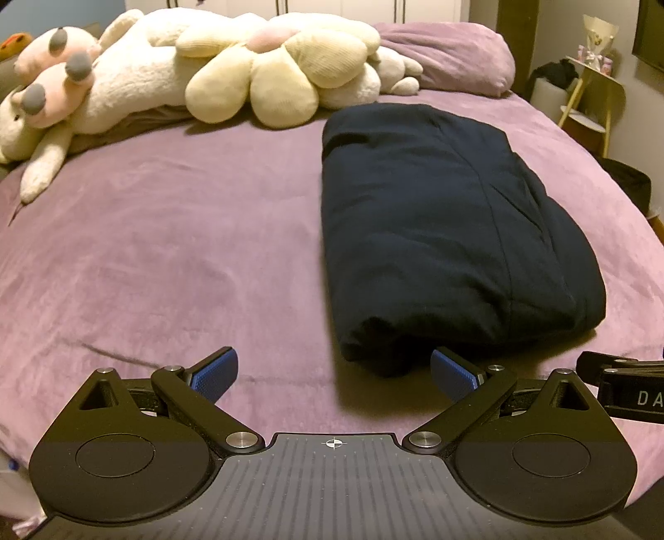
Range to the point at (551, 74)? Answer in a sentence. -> I'd estimate 161.0 cm.
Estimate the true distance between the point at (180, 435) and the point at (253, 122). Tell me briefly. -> Just about 73.6 cm.
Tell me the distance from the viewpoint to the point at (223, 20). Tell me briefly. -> 59.1 cm or so.
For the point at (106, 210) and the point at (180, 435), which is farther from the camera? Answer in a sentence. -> It would be the point at (106, 210).
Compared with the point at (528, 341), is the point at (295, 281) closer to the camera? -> no
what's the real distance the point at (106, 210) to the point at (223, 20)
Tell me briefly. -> Looks like 60.5 cm.
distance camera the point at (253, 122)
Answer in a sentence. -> It's about 65.7 cm away.
